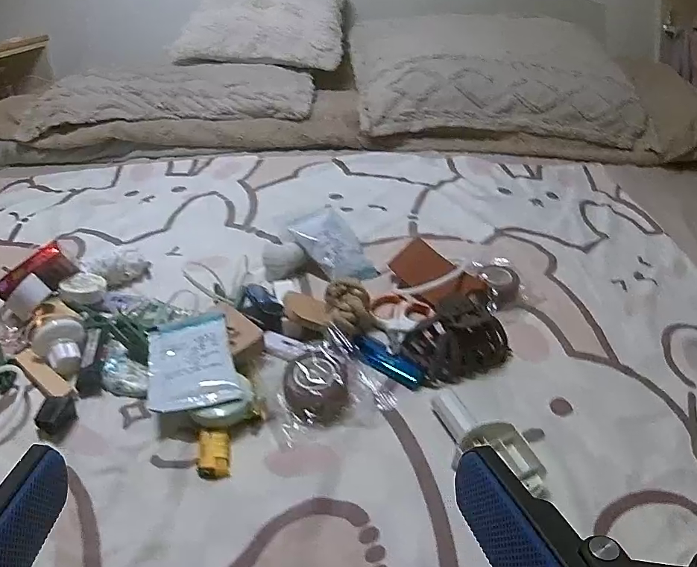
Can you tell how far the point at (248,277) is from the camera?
It's about 47.4 centimeters away.

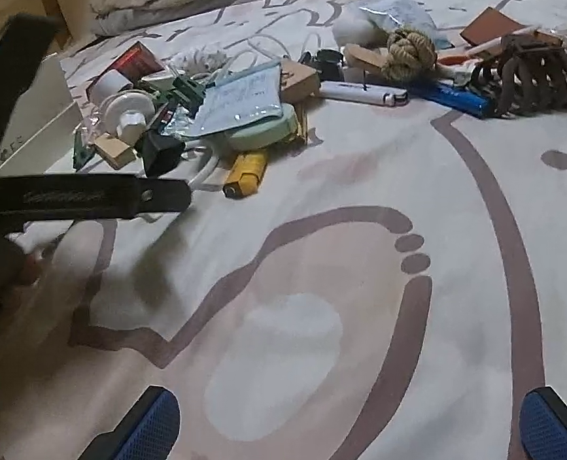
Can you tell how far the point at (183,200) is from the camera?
It's about 22.1 centimeters away.

